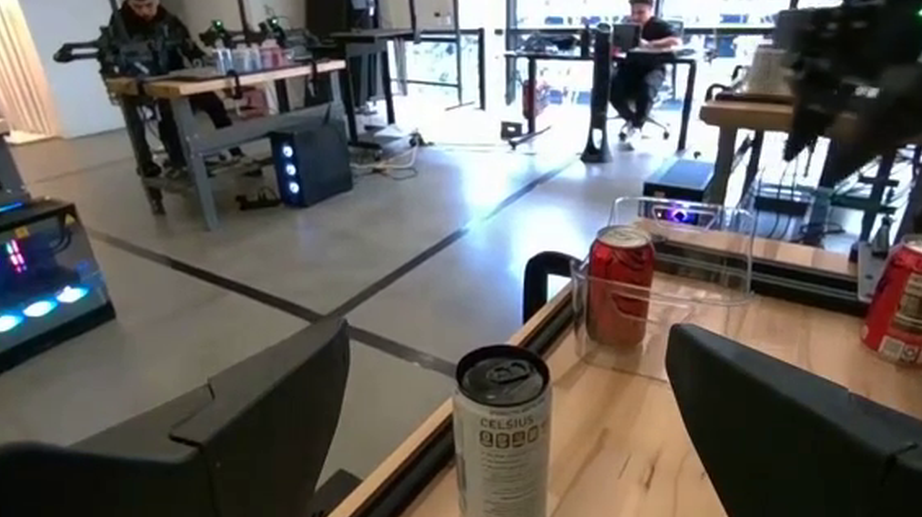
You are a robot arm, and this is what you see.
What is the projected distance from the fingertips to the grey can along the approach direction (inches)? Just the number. 5
